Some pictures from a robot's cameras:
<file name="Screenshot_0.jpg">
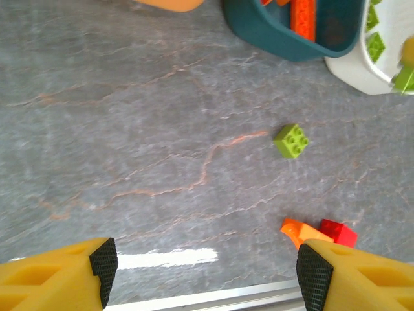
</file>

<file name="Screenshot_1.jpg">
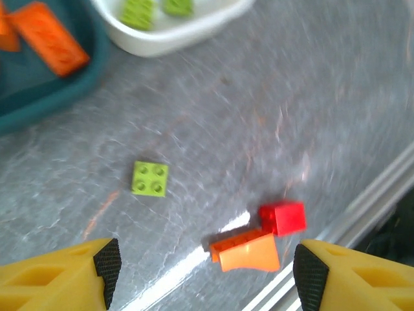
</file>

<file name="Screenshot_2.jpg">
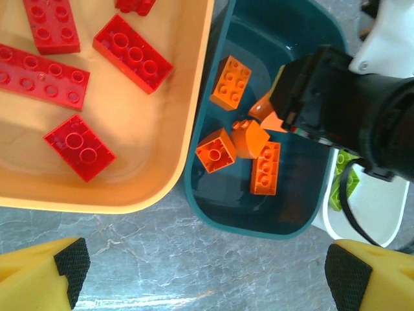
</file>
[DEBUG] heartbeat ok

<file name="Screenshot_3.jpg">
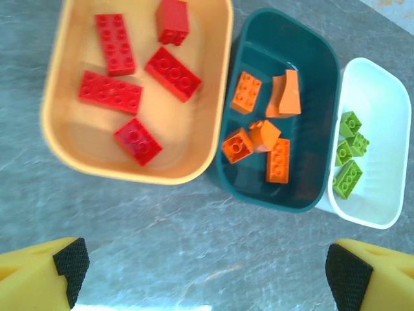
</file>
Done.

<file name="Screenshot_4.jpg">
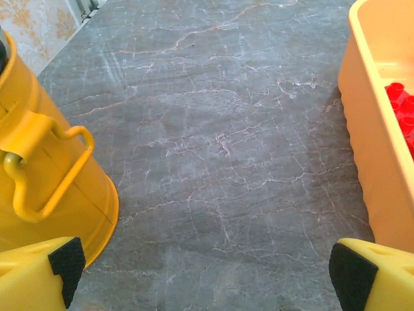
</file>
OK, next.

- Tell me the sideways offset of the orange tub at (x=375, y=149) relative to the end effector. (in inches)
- right by 3.8 inches
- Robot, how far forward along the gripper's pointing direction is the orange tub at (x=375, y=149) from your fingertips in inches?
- 2.6 inches
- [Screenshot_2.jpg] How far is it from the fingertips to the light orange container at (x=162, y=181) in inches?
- 4.7 inches
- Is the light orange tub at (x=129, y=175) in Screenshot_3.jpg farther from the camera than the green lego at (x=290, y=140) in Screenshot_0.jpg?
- no
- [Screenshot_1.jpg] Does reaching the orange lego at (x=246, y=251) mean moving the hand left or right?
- right
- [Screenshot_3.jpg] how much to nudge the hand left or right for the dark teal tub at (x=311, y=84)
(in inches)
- right by 6.3 inches
